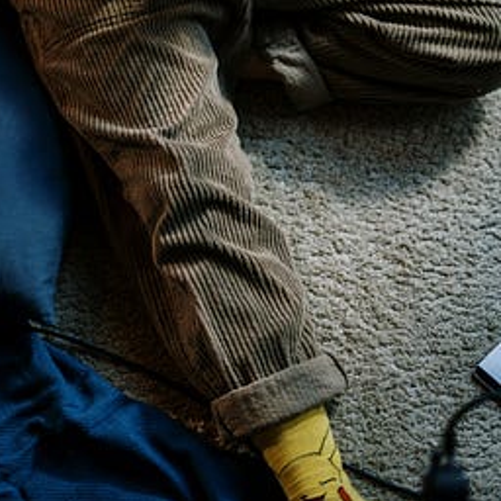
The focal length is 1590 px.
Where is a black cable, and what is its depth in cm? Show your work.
Position in the image: (116, 359)
Opposite edges: (30, 321), (208, 402)
Size in the image = sqrt((208 - 30)**2 + (402 - 321)**2) = 196 px
Real size ~ 22.4 cm
Depth = focal length * real size / size in the image = 1590 * 22.4 / 196 = 181.7 cm
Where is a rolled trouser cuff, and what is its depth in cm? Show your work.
Position in the image: (278, 396)
Opposite edges: (218, 423), (343, 370)
Size in the image = sqrt((343 - 218)**2 + (423 - 370)**2) = 136 px
Real size ~ 14.1 cm
Depth = focal length * real size / size in the image = 1590 * 14.1 / 136 = 164.8 cm
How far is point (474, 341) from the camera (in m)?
1.785
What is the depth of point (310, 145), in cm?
196.9
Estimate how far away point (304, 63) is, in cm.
195.2
